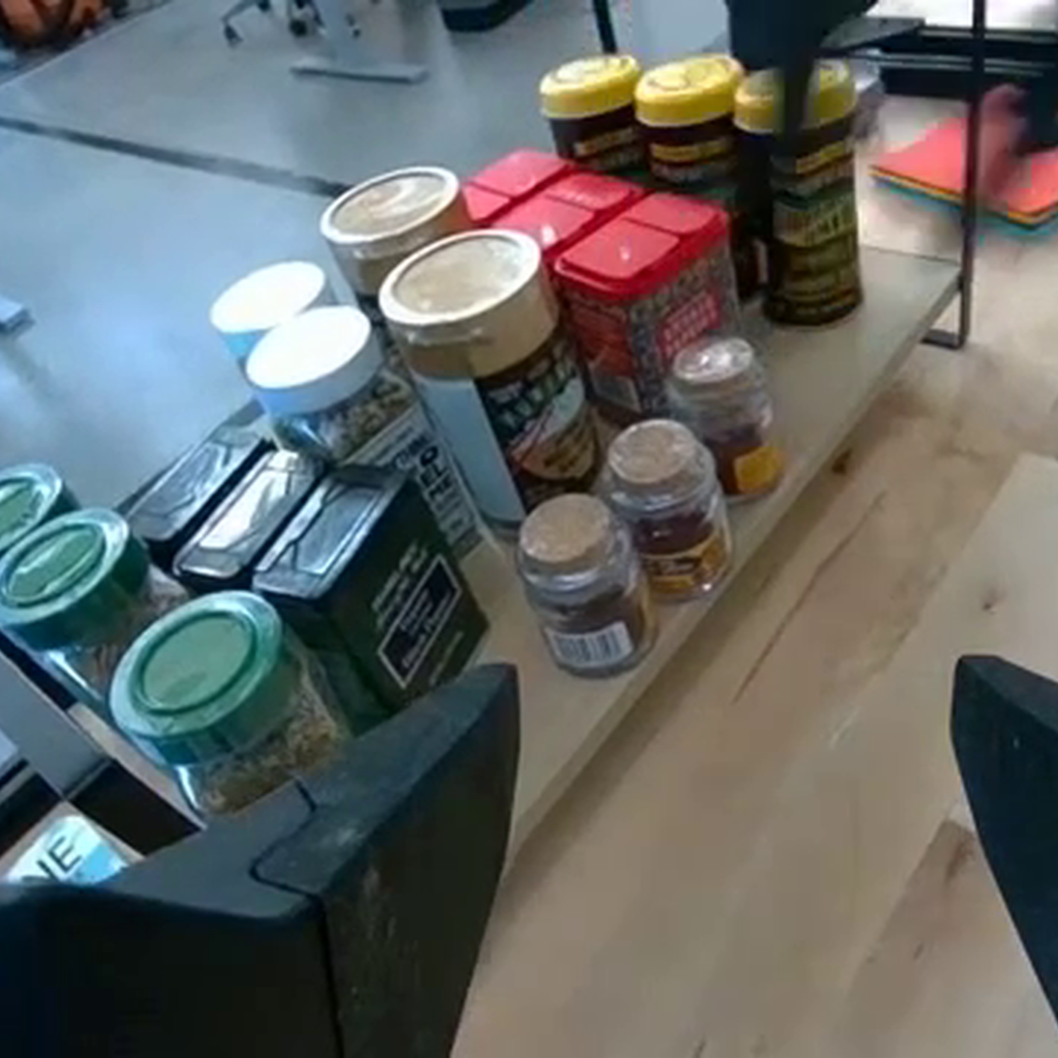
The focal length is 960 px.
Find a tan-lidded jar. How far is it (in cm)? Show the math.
Position in the image: (471, 312)
Edge pixels: (430, 408), (571, 347)
Apparent span = sqrt((571 - 430)^2 + (408 - 347)^2) = 154 px
Actual span: about 5.4 cm
Distance = focal length * actual span / apparent span = 960 * 5.4 / 154 = 33.7 cm
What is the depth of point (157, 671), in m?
0.23
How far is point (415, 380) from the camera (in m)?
0.34
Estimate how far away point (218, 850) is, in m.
0.06
